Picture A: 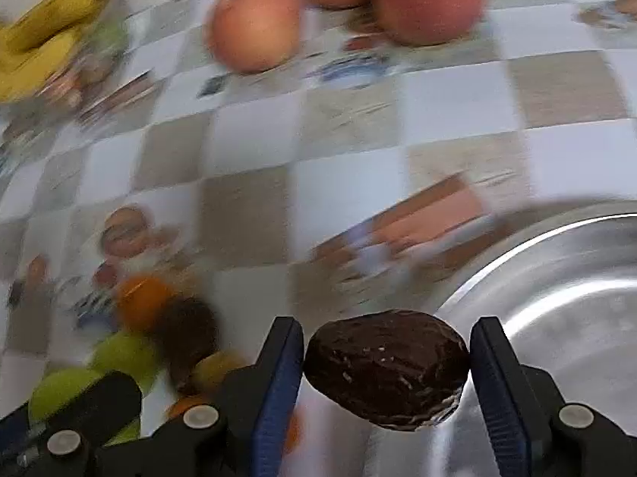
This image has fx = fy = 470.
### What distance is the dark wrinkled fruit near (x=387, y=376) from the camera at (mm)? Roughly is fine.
109 millimeters

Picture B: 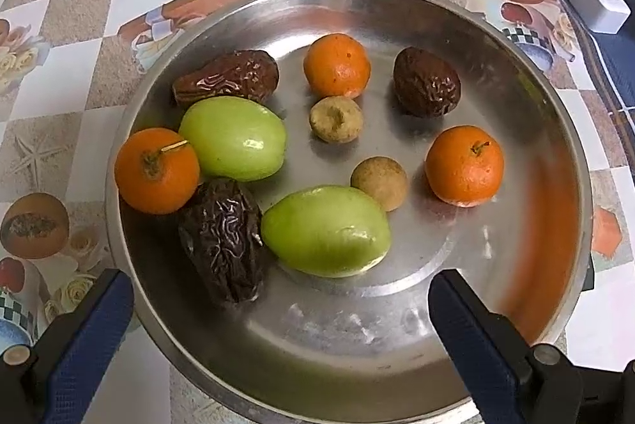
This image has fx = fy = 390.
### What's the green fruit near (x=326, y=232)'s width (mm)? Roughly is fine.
53 millimeters

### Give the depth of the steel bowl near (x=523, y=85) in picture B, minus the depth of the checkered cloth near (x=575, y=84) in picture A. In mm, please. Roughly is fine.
-68 millimeters

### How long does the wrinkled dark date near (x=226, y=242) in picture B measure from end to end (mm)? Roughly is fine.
53 millimeters

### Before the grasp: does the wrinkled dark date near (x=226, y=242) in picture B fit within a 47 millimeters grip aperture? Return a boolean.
True

